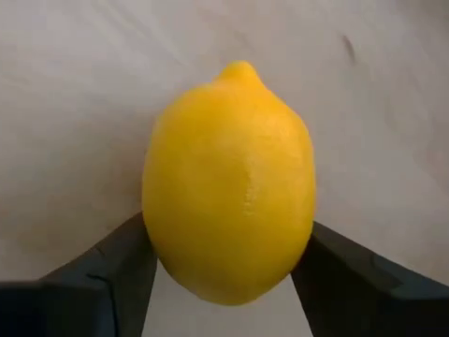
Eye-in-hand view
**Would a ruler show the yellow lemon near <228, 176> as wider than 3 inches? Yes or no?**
No.

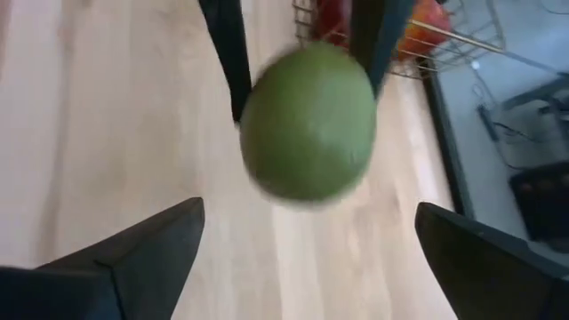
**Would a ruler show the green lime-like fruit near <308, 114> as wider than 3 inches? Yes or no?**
No.

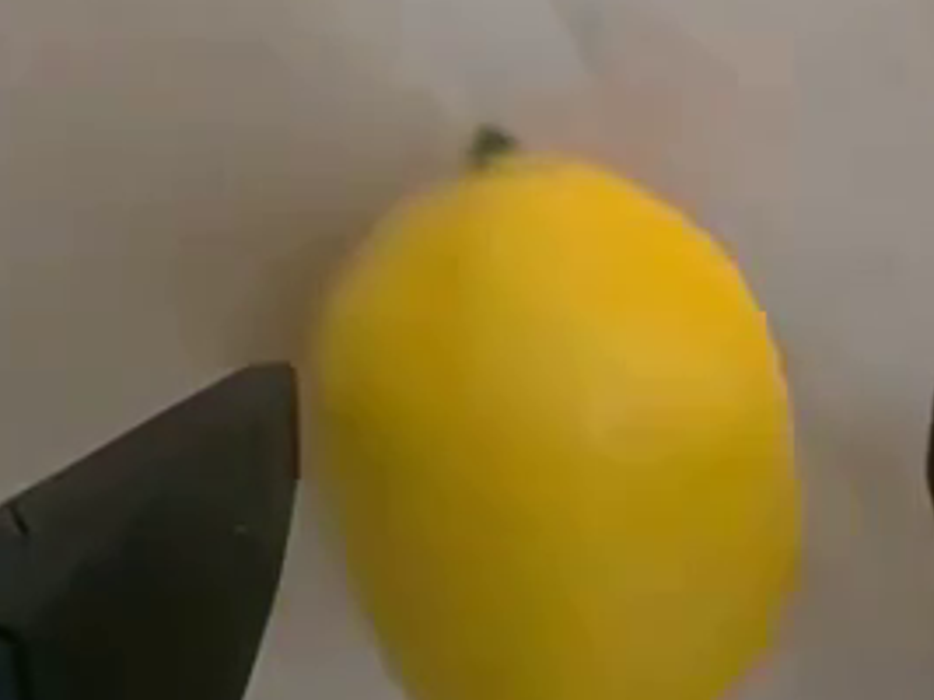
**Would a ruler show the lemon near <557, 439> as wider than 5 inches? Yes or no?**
No.

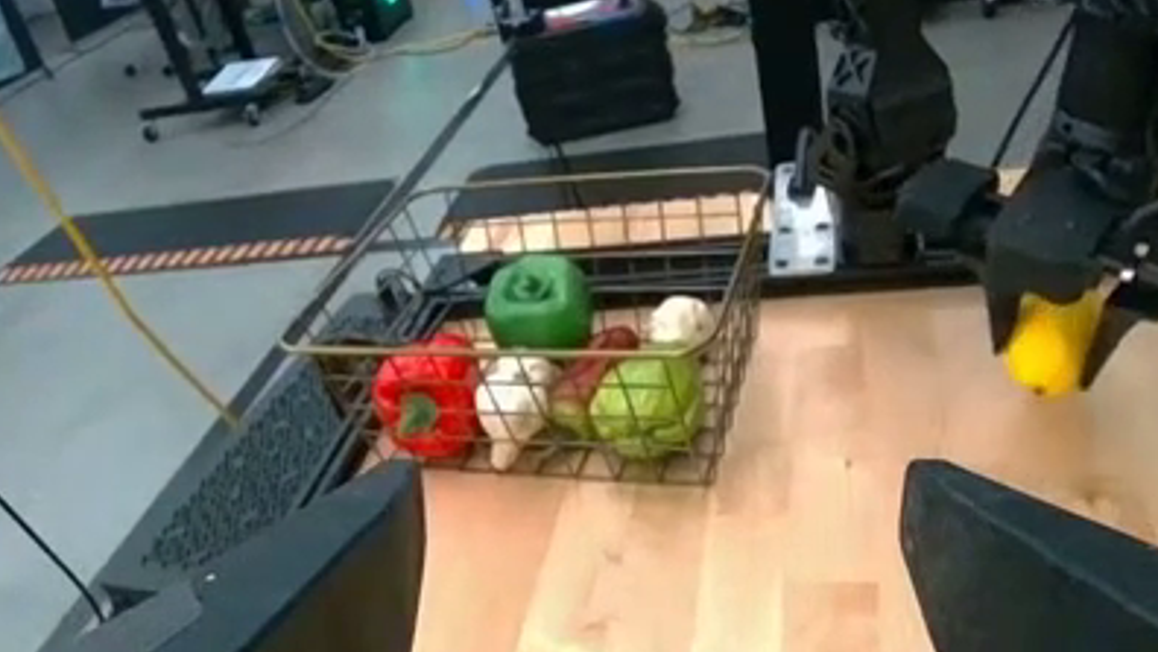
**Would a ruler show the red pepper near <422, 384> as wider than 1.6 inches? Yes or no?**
Yes.

